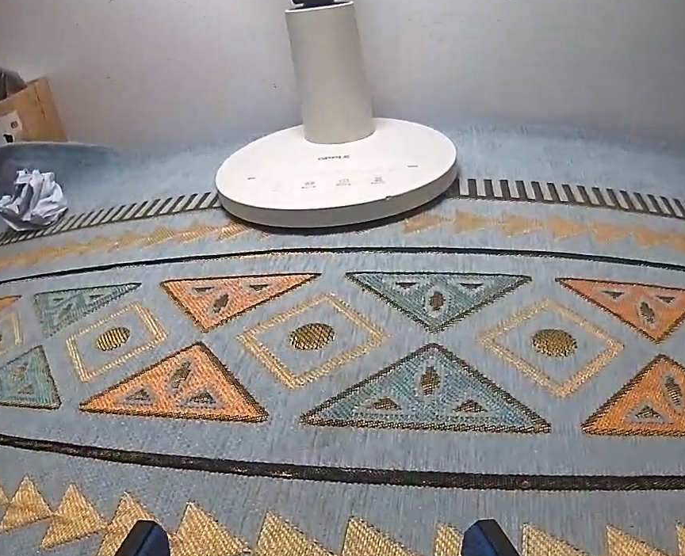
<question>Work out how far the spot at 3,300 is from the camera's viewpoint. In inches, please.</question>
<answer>Looks like 10.6 inches.</answer>
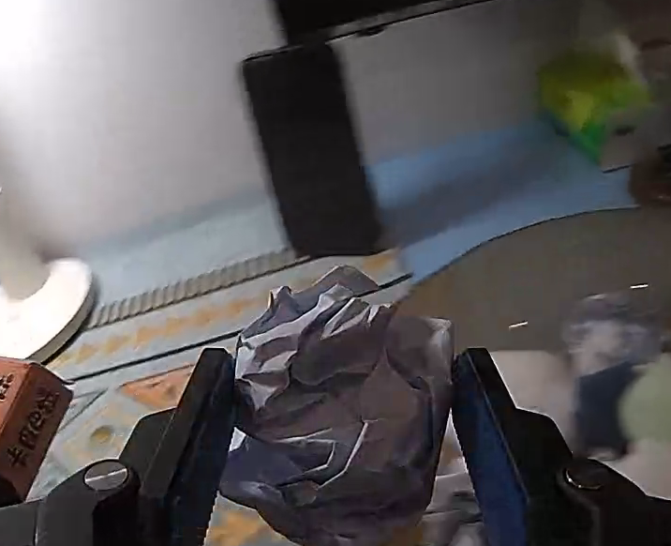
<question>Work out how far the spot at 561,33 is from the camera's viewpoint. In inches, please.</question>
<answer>Looks like 19.3 inches.</answer>
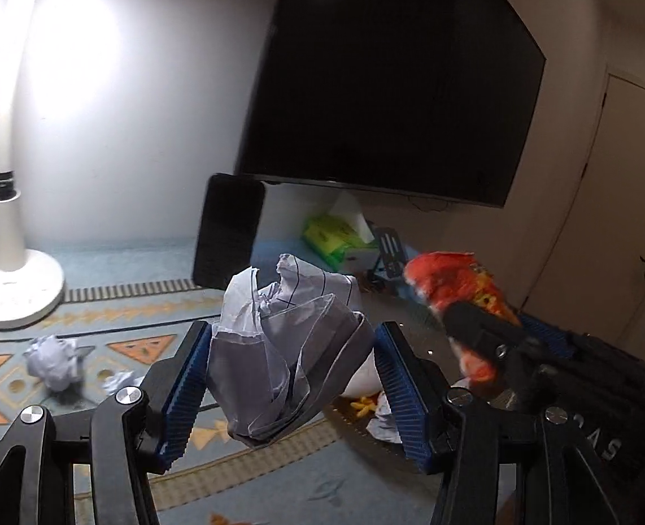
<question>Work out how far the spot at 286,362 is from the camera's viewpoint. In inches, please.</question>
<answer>Looks like 3.7 inches.</answer>
